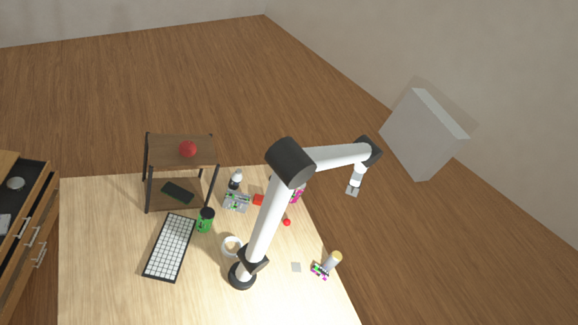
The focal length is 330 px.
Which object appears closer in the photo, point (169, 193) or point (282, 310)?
point (282, 310)

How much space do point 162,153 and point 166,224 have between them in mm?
331

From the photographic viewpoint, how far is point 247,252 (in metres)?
1.211

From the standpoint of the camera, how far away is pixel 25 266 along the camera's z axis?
178.0cm

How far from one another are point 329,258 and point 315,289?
15.3 cm

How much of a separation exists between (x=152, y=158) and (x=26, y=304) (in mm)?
1330

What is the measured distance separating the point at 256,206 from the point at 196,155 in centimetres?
46.7

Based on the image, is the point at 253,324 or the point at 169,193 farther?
the point at 169,193

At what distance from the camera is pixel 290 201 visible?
5.757ft

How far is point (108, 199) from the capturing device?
142.5cm

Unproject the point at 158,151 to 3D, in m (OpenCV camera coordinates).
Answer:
(-0.513, -0.044, 1.295)

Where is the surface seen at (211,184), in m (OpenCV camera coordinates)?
(-0.338, 0.094, 1.432)

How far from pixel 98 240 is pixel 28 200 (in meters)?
0.801

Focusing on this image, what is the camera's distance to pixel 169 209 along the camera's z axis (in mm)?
1489

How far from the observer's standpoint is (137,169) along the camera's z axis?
262.8 cm

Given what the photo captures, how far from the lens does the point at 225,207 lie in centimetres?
159.7

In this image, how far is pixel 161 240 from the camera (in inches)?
53.95

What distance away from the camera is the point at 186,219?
1.476 m

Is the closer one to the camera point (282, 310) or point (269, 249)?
point (282, 310)

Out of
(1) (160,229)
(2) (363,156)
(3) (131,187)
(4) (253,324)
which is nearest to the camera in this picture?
(2) (363,156)

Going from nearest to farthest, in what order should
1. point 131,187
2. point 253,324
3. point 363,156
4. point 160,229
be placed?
point 363,156 → point 253,324 → point 160,229 → point 131,187

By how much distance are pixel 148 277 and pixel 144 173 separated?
47.1cm

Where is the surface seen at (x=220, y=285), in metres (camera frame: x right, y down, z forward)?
(-0.281, 0.505, 1.348)
